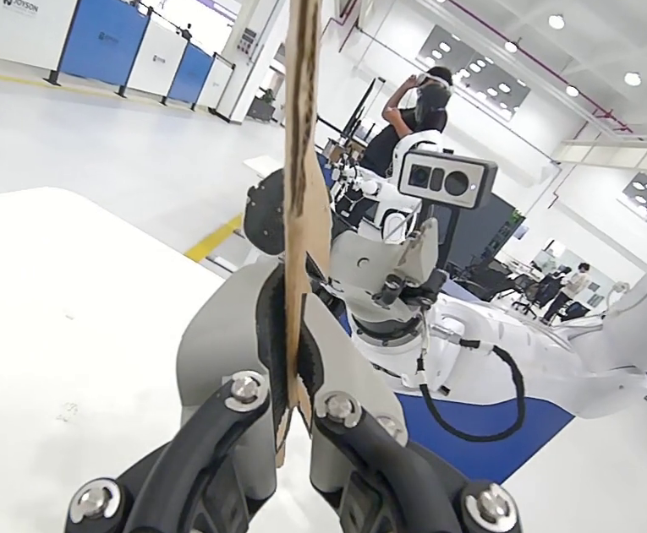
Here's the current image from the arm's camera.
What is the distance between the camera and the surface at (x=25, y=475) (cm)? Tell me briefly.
Along the camera's viewing axis, the surface at (x=25, y=475) is 26.0 cm out.
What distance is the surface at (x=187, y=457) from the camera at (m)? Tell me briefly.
Measured from the camera, the surface at (x=187, y=457) is 0.069 m away.
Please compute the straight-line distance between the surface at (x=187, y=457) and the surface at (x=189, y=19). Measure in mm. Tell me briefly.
The distance from the surface at (x=187, y=457) to the surface at (x=189, y=19) is 8001 mm.
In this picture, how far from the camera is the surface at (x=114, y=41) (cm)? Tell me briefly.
Along the camera's viewing axis, the surface at (x=114, y=41) is 434.9 cm out.
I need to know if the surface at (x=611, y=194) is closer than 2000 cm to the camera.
yes
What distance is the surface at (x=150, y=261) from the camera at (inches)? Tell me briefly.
The range from the camera to the surface at (x=150, y=261) is 24.6 in.
